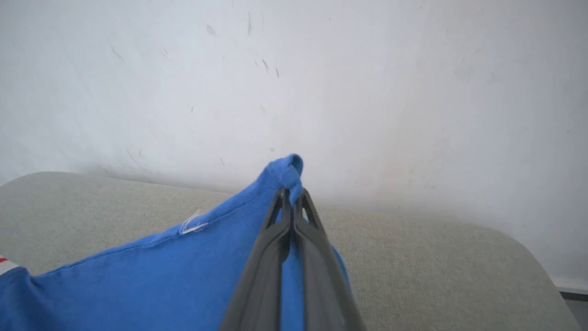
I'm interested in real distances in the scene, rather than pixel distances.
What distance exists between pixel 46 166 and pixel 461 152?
1130mm

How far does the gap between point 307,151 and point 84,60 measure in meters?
0.470

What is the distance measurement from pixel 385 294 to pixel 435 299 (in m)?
0.059

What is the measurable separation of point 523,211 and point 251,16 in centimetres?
58.1

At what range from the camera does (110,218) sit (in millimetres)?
366

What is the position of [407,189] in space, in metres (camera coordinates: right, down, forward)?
(0.225, 0.050, 0.443)

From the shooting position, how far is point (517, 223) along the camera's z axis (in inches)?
16.83

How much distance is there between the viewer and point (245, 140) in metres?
0.459

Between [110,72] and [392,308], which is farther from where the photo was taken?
[110,72]

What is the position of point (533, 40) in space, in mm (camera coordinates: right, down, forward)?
(287, -148, 251)

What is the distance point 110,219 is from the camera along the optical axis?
14.33 inches

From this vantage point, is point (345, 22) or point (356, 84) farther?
point (356, 84)

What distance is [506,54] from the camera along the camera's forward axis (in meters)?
0.266

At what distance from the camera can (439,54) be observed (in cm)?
28.5

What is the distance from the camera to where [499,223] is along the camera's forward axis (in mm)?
438

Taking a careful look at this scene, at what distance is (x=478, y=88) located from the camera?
298mm

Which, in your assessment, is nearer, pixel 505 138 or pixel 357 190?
pixel 505 138
